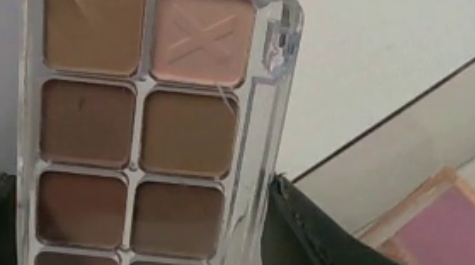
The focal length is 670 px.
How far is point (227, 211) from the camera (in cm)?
13.7
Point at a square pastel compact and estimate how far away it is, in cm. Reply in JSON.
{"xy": [445, 231], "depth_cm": 25.5}
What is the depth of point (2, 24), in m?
0.437
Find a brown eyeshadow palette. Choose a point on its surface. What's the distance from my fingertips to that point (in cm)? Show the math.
Where the fingertips would meet: pixel (142, 193), depth ≈ 14.9 cm
Brown eyeshadow palette: pixel (157, 67), depth ≈ 12.4 cm
Ahead = object depth − fingertip depth = 12.4 − 14.9 = -2.5 cm
Right of the fingertips ≈ 0.4 cm
Down from the fingertips ≈ -2.6 cm
Total distance = √(ahead² + right² + down²) = √((-2.5)² + 0.4² + (-2.6)²) = 3.6 cm
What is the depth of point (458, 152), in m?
0.277
